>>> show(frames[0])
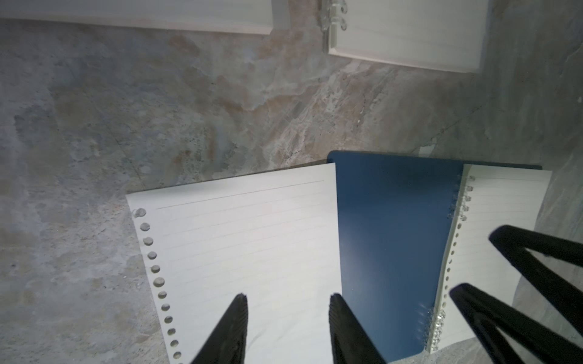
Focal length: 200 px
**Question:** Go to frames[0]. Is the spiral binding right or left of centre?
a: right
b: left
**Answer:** a

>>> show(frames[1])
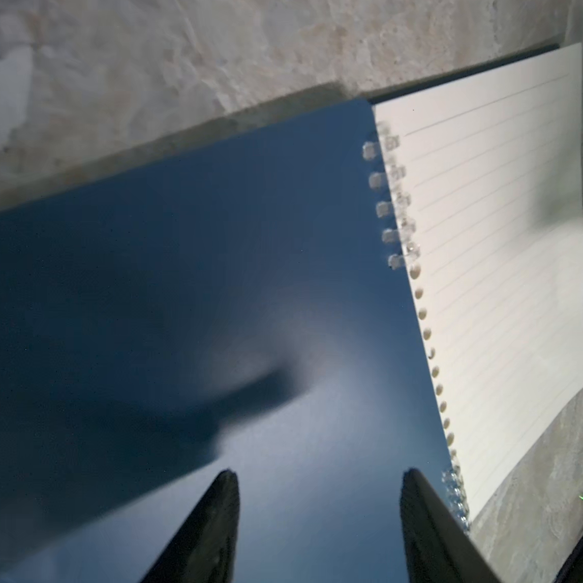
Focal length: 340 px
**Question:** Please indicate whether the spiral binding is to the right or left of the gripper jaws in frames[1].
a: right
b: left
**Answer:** a

